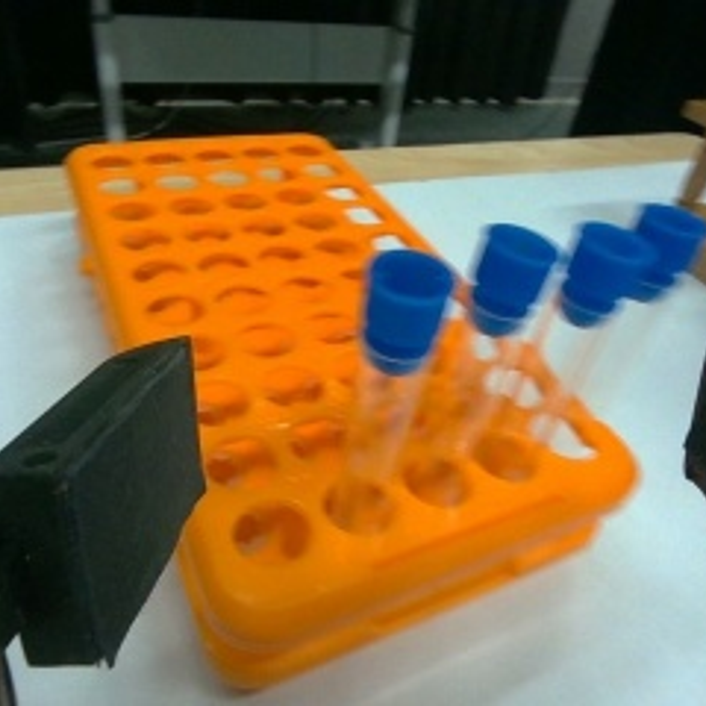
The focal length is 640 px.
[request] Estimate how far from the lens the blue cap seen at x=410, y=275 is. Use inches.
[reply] Its depth is about 4.5 in.
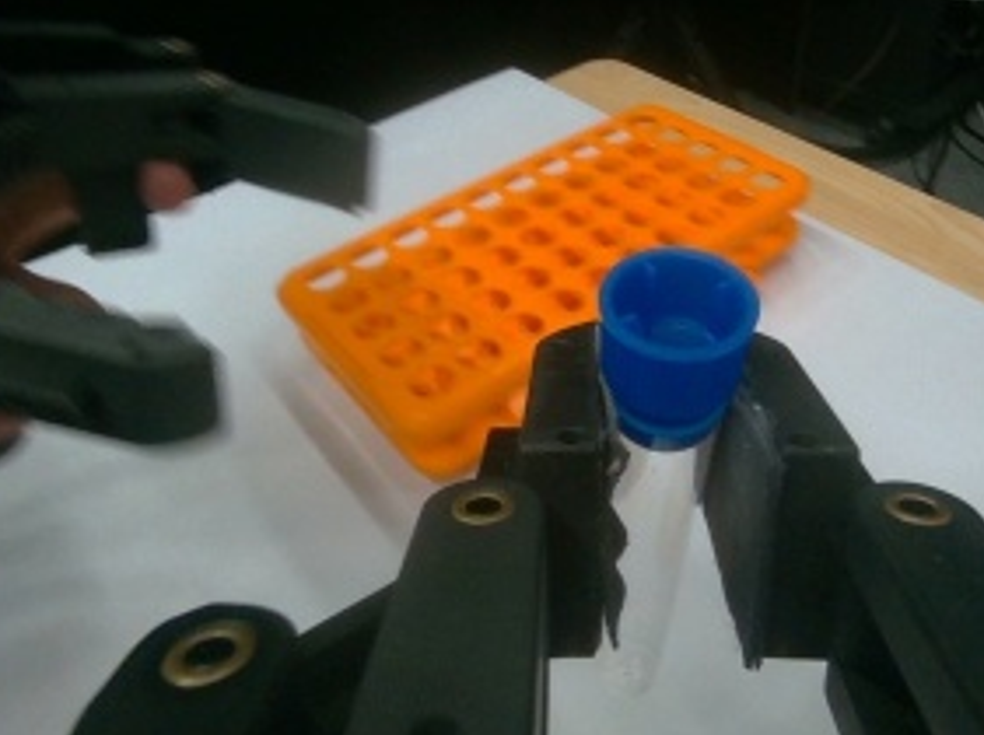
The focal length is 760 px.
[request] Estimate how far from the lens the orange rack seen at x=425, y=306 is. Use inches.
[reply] Its depth is about 13.1 in.
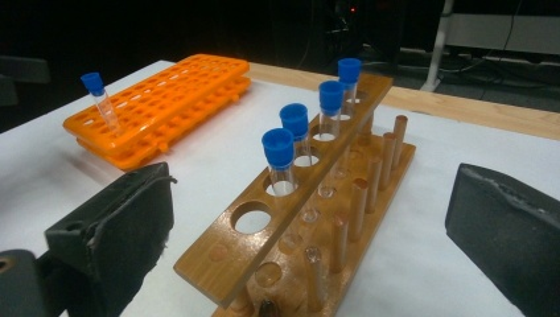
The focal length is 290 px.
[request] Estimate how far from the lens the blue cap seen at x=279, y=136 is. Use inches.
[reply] Its depth is about 6.0 in.
